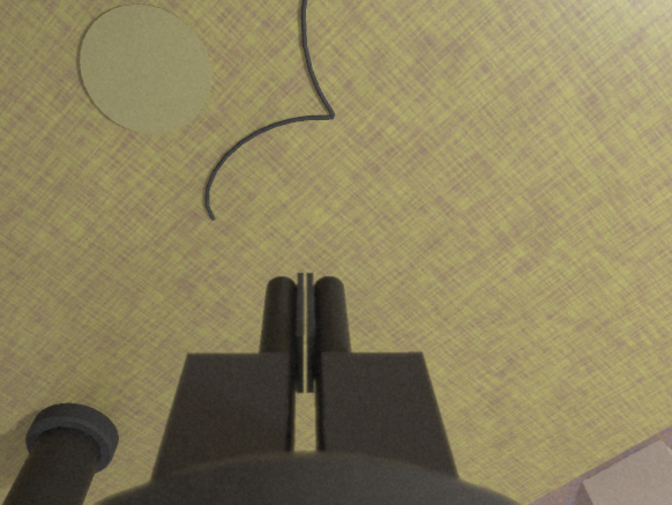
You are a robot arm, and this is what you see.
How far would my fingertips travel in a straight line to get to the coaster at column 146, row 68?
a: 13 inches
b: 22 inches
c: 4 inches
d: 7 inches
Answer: a
